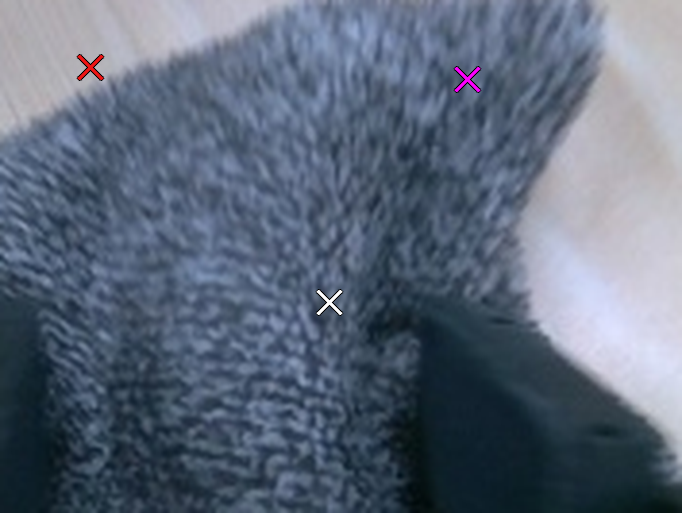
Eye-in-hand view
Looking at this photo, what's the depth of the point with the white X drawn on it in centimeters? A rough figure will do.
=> 9 centimeters
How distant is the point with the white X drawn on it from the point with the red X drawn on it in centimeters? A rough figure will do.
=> 10 centimeters
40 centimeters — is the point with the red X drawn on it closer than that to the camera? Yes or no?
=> yes
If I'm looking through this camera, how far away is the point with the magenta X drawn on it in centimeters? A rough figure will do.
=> 10 centimeters
